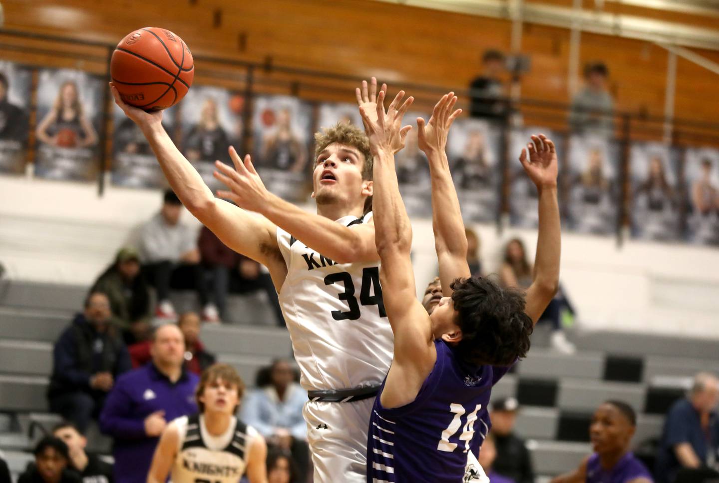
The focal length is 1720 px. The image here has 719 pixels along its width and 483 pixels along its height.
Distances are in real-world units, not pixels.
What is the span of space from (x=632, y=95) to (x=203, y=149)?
26.8 feet

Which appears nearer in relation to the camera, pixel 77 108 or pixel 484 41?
pixel 77 108

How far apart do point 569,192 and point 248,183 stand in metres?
14.7

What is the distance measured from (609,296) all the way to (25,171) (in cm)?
720

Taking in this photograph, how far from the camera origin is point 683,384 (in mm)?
18199

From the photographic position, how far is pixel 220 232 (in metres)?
6.60

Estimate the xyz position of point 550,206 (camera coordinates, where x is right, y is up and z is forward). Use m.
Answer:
(0.81, 0.15, 7.28)

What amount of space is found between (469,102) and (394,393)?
49.9 ft

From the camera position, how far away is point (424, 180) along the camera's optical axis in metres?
19.1

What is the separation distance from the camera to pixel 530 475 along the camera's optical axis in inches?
557

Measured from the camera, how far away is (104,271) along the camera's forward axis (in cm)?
1551

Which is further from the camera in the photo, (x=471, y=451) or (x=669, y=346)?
(x=669, y=346)

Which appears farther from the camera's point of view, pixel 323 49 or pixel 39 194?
pixel 323 49

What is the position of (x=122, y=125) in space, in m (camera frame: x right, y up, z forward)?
(-2.43, 1.19, 17.62)

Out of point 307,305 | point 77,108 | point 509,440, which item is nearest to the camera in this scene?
point 307,305

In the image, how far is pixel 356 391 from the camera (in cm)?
666

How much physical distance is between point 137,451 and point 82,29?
28.6ft

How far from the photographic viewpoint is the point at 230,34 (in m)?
21.4

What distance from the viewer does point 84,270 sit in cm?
1786

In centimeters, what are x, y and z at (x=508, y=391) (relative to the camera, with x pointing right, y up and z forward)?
(147, -148, 1703)

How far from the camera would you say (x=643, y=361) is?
60.8 ft

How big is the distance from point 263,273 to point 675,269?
5.82 m

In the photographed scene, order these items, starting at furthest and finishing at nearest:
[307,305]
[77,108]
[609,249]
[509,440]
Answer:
[609,249]
[77,108]
[509,440]
[307,305]
